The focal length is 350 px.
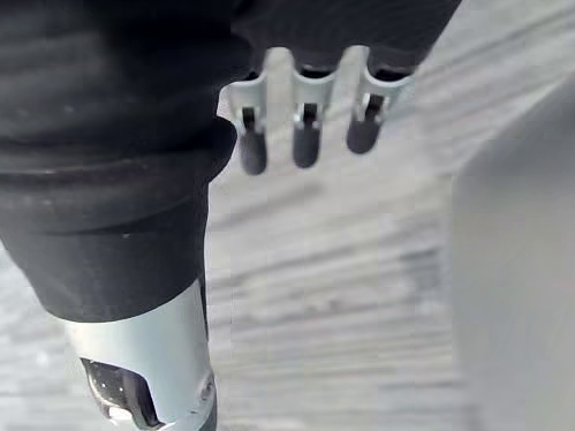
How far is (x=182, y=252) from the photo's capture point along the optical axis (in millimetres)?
69

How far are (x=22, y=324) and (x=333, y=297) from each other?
1066 millimetres

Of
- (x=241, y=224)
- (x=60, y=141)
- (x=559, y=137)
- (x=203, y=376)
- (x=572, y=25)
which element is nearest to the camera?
(x=60, y=141)

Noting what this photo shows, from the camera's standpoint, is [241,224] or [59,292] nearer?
[59,292]

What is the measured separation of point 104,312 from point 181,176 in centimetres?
3.0

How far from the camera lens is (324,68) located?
0.369 ft

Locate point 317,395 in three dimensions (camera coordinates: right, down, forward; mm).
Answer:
(56, 346, 678)

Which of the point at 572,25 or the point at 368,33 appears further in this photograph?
the point at 572,25

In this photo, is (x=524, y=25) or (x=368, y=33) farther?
(x=524, y=25)

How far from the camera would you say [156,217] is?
0.062 metres

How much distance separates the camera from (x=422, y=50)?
0.334ft

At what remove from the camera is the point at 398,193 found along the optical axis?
59.2 cm

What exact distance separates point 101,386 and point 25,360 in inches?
54.67

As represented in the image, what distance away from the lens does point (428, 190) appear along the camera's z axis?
0.569 meters

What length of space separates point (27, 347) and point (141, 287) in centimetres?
138.6

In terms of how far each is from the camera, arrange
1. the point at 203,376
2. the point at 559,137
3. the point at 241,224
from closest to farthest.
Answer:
the point at 203,376 → the point at 559,137 → the point at 241,224

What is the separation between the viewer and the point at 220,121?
0.070m

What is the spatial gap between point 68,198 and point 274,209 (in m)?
0.653

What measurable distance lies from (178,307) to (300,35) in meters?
0.071

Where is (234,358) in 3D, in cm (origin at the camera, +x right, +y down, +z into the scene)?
(-11.6, 30.9, 76.3)

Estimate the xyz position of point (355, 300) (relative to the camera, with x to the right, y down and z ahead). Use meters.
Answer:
(0.122, 0.153, 0.636)

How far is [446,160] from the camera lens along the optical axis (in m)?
0.554

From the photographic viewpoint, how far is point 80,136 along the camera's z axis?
0.048m
